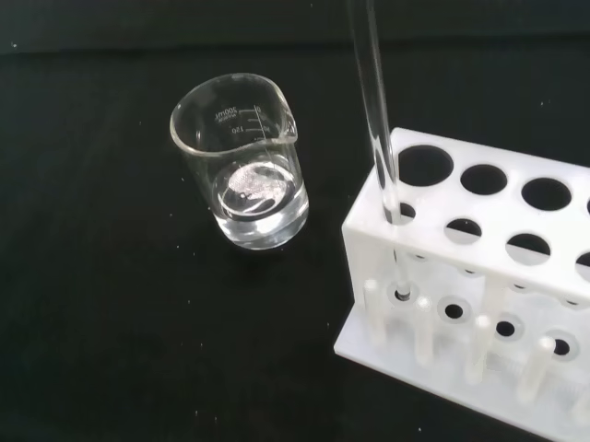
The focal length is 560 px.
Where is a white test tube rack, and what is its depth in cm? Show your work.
Pixel: (489, 335)
Edge pixels: (452, 400), (503, 150)
Span in pixels = sqrt((503 - 452)^2 + (400 - 150)^2) = 255 px
True span: about 13.2 cm
Distance from the camera = focal length * true span / span in pixels = 560 * 13.2 / 255 = 29.0 cm
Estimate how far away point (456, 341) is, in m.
0.311
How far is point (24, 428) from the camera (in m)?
0.333
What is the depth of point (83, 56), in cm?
54.8
